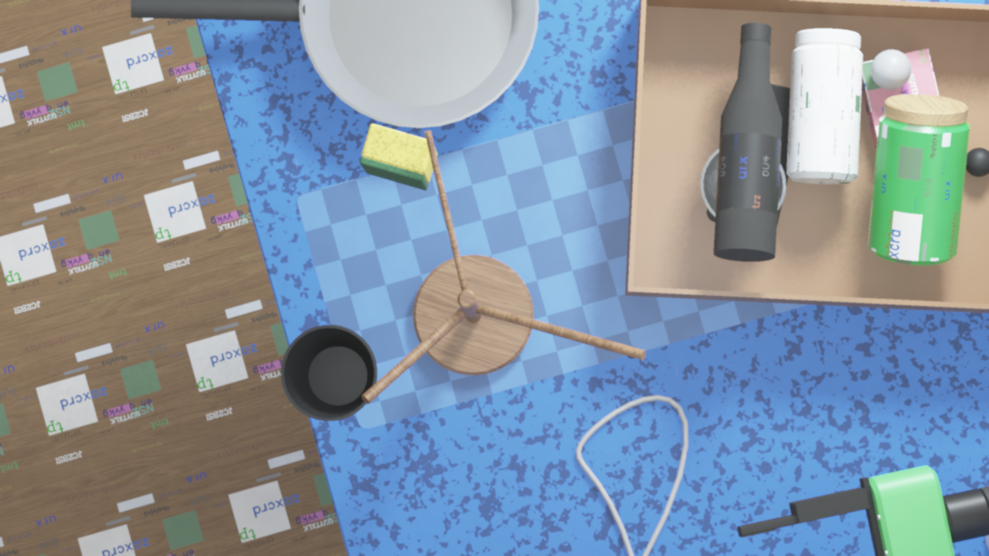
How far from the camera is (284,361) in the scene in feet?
7.754

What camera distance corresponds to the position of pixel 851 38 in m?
2.522

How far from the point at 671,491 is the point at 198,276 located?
3.597ft

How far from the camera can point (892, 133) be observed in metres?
2.470

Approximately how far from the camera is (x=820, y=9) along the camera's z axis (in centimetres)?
256.1

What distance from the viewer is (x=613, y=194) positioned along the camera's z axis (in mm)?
2582

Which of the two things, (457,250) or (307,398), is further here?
(307,398)

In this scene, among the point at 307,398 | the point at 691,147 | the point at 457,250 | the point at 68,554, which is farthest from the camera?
the point at 68,554

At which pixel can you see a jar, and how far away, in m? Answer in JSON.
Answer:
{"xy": [919, 179], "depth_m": 2.466}

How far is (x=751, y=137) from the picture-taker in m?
2.469

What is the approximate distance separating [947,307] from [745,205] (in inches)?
9.15

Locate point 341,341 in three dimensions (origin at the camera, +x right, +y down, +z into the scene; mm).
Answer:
(-146, 61, 2437)

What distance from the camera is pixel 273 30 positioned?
259.6 cm

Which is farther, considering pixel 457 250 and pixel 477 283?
pixel 477 283

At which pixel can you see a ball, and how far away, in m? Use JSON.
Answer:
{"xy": [977, 162], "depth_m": 2.547}

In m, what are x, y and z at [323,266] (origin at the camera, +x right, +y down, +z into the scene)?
(-0.173, -0.012, 2.581)

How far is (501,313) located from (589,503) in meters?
0.284

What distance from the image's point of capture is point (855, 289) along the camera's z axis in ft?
8.430

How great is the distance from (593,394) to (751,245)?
241 mm
